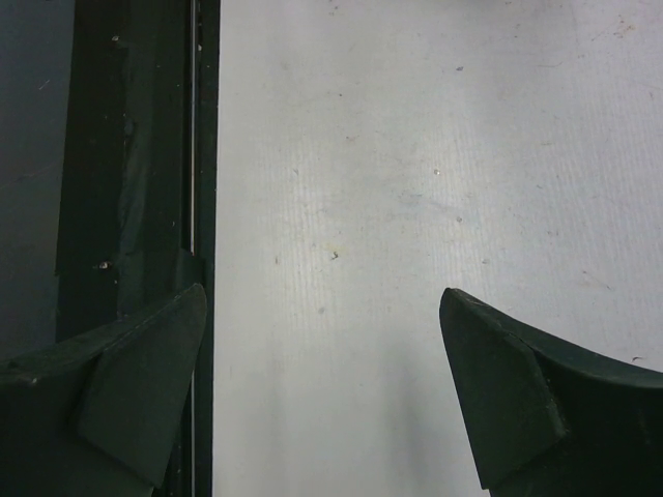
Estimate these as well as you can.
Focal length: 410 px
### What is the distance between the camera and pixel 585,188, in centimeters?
About 30.3 centimeters

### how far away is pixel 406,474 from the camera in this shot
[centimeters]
About 29.0 centimeters

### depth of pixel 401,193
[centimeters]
About 33.2 centimeters

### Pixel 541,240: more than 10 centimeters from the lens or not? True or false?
True

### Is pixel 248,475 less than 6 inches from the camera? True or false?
False

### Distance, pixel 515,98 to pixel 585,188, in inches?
About 3.6 inches

